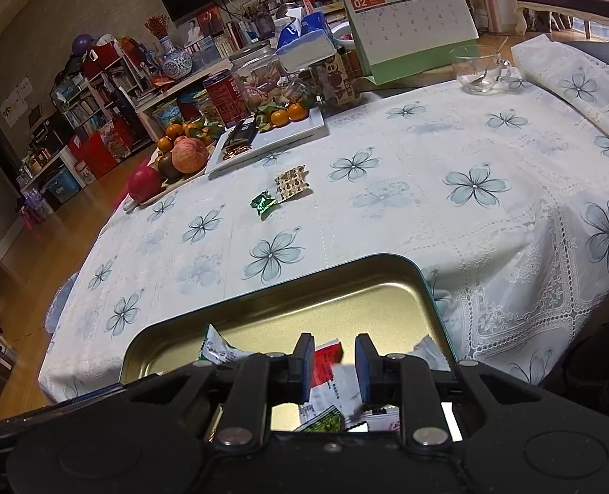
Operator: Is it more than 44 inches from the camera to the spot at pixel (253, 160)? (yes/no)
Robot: no
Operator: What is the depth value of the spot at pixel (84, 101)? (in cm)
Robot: roughly 254.3 centimetres
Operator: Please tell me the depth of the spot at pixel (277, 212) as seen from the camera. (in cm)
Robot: roughly 45.2 centimetres
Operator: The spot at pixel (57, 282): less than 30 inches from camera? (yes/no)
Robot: no
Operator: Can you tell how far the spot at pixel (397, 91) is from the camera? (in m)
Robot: roughly 0.631 metres
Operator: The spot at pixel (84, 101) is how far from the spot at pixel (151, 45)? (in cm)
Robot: roughly 88.0 centimetres
